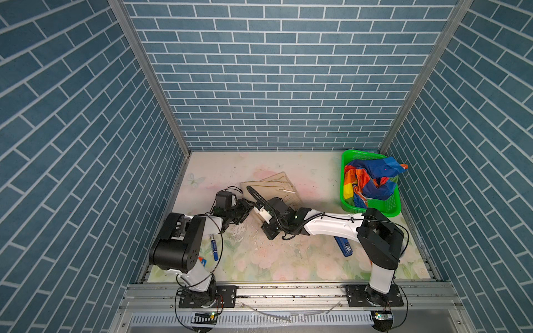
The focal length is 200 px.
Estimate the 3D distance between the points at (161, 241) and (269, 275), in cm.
47.4
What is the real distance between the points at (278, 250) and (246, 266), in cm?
14.3
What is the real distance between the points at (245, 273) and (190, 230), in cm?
41.8
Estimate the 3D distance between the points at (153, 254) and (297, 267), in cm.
55.2
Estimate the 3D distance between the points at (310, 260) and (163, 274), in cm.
58.9
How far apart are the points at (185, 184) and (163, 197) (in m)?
0.117
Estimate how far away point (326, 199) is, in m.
1.036
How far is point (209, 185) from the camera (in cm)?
109.0
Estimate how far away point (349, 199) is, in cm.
97.2
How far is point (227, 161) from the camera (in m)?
1.193
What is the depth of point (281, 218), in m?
0.679
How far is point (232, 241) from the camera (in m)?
0.890
